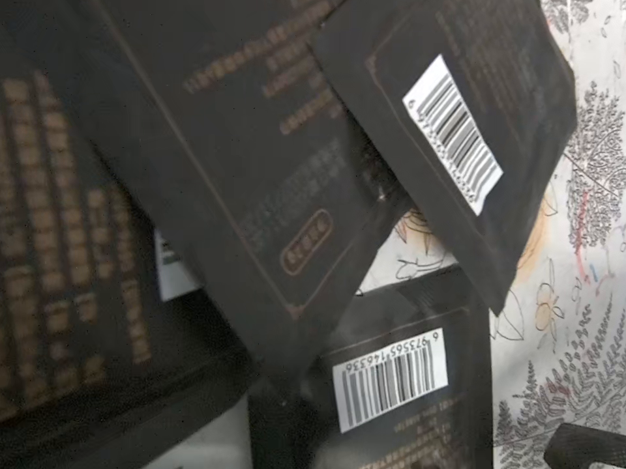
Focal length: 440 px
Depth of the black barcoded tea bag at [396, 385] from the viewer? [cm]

11.6 centimeters

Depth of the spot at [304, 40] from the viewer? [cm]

8.0 centimeters

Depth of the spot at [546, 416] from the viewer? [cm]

16.6 centimeters

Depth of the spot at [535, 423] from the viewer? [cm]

16.2 centimeters

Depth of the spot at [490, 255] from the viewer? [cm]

11.1 centimeters

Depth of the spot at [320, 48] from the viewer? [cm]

8.2 centimeters

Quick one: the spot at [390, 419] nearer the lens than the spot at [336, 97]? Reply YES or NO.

NO

